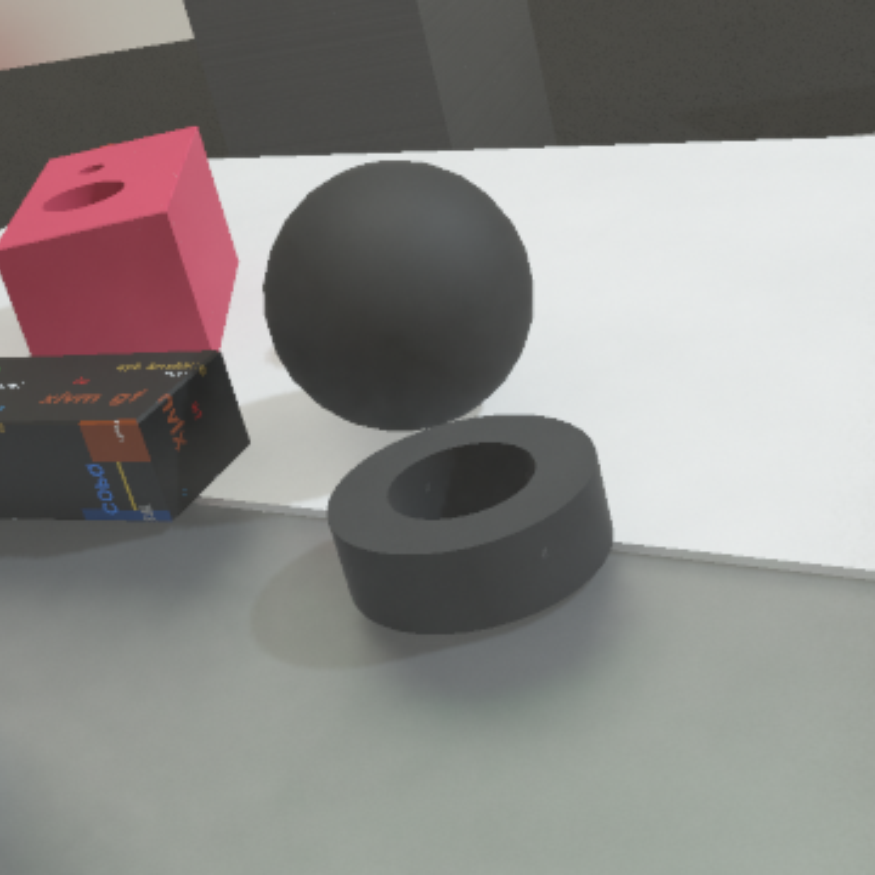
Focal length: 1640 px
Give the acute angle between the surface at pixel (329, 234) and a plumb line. Around 51°
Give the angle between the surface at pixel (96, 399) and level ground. Around 0°
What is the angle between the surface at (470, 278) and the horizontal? Around 74°
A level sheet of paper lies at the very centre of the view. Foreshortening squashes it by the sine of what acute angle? Around 25°
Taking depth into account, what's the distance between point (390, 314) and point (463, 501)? Around 0.047 m
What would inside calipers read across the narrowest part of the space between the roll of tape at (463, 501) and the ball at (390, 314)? Around 0.017 m
